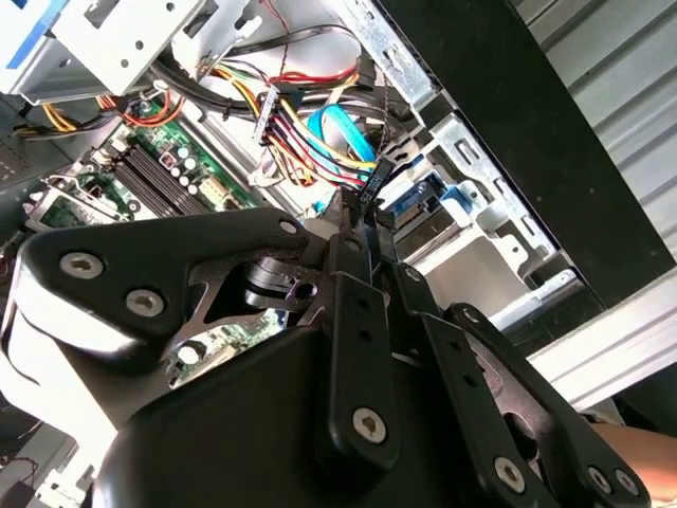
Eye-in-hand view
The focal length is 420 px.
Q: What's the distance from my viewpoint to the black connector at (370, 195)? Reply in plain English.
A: The camera is separated from the black connector at (370, 195) by 0.170 m.
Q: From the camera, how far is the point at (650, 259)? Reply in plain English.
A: From the viewpoint of this photo, the point at (650, 259) is 0.190 m away.
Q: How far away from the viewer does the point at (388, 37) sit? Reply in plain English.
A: The picture puts the point at (388, 37) at a depth of 0.163 m.
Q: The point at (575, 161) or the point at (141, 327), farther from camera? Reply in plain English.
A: Measured from the camera, the farther of the point at (575, 161) and the point at (141, 327) is the point at (575, 161).
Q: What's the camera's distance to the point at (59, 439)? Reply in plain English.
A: The point at (59, 439) has a depth from the camera of 0.356 m.
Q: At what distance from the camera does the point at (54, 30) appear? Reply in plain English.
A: In camera coordinates, the point at (54, 30) has a depth of 0.171 m.
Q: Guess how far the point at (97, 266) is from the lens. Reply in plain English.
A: Measured from the camera, the point at (97, 266) is 0.072 m away.
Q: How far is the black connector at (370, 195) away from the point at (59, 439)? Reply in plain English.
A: The vector from the black connector at (370, 195) to the point at (59, 439) has a length of 0.363 m.
